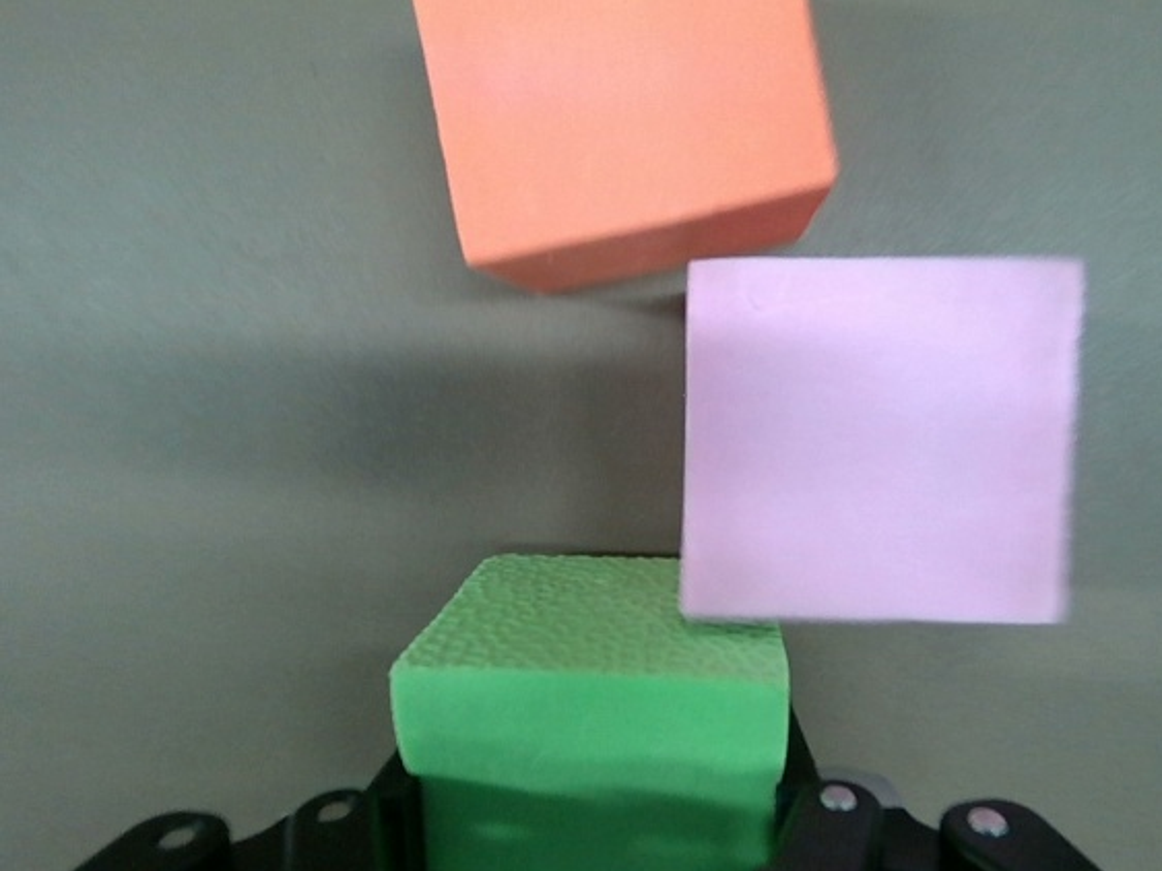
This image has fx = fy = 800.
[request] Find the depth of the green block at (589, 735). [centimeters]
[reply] 12.4 cm.
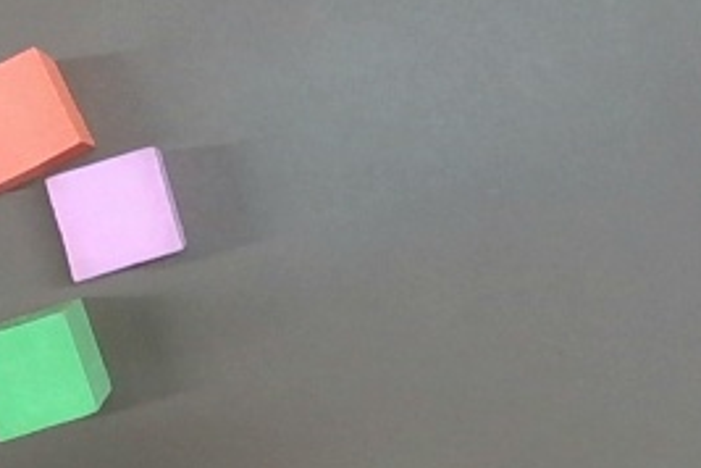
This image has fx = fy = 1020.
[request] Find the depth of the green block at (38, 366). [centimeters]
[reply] 55.4 cm.
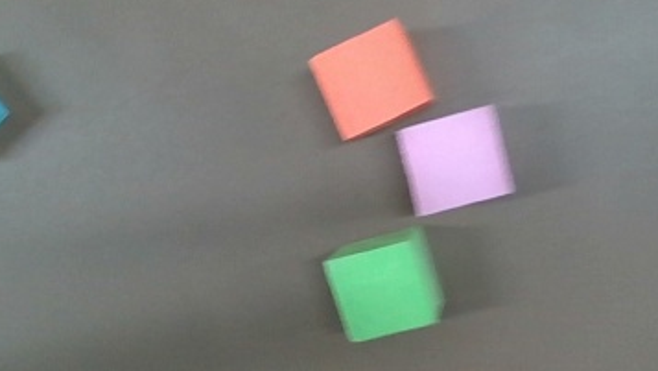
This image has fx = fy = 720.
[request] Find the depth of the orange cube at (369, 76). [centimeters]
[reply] 46.1 cm.
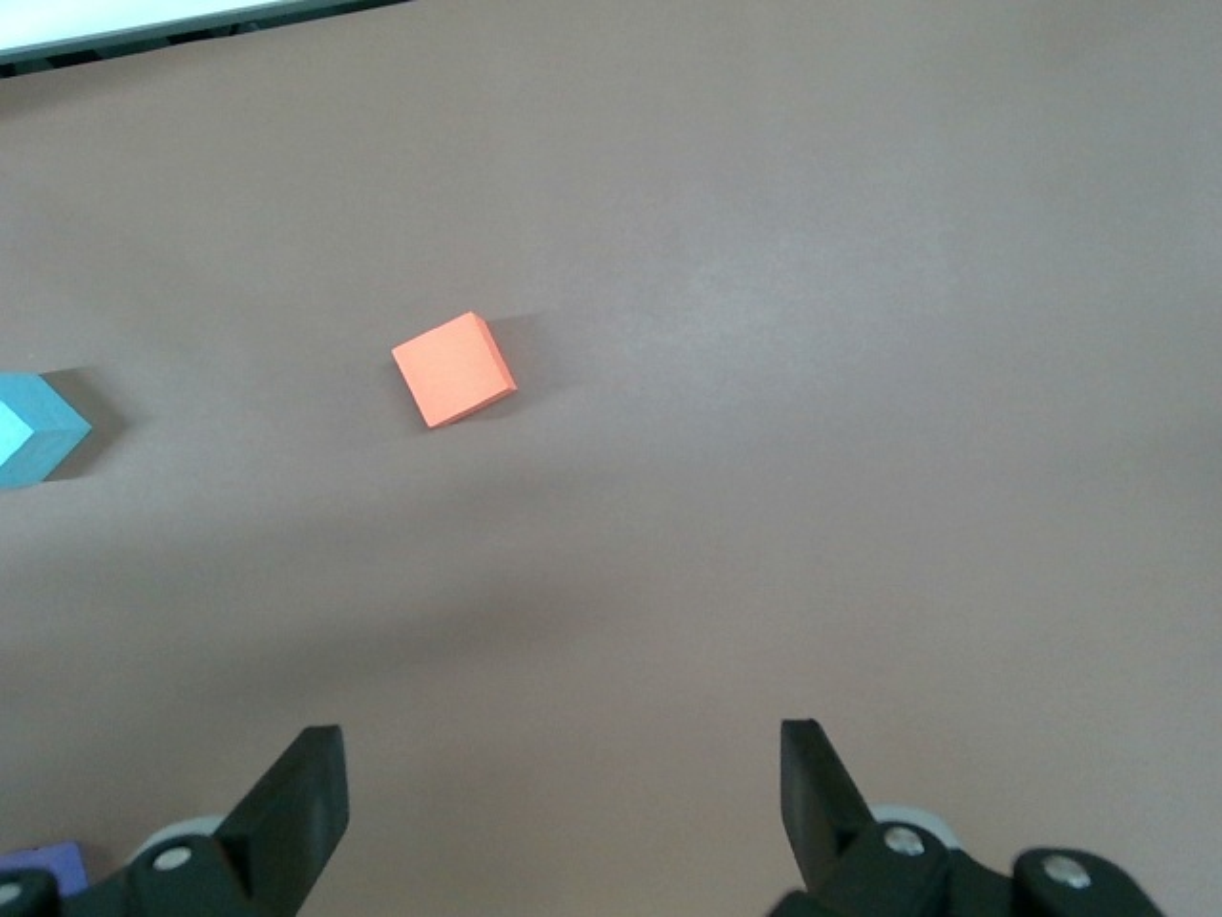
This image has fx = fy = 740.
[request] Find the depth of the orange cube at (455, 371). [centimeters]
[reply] 50.9 cm.
